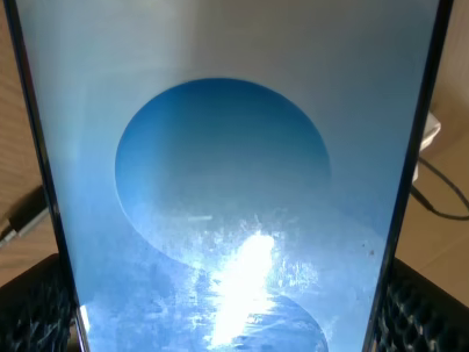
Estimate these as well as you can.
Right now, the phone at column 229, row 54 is 5.7 centimetres from the gripper tips.
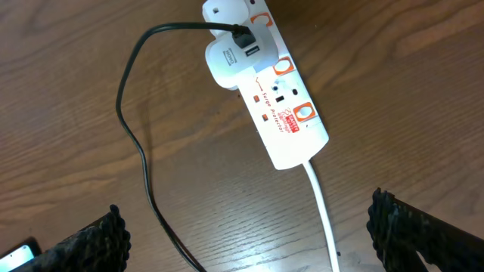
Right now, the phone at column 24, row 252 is 41.1 centimetres from the gripper tips.
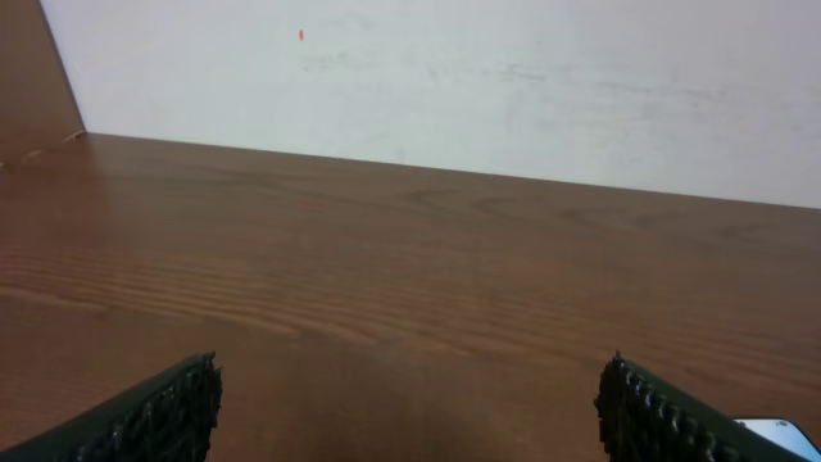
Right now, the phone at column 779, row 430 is 30.8 centimetres from the gripper tips.
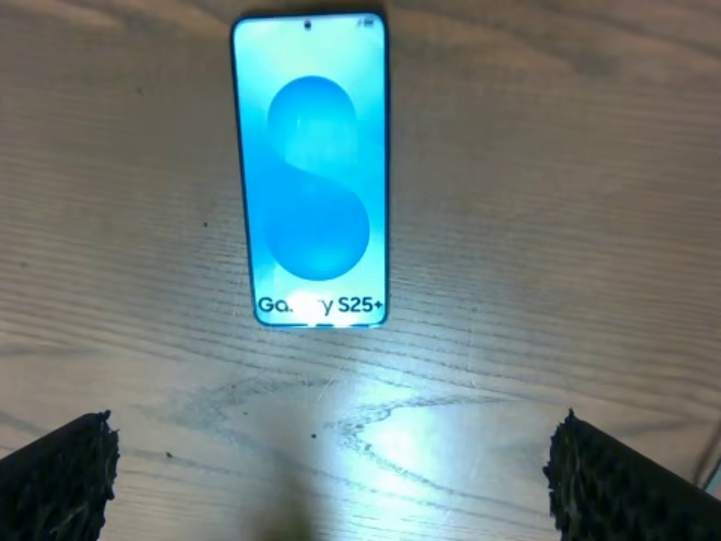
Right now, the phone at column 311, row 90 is 18.5 centimetres from the gripper tips.
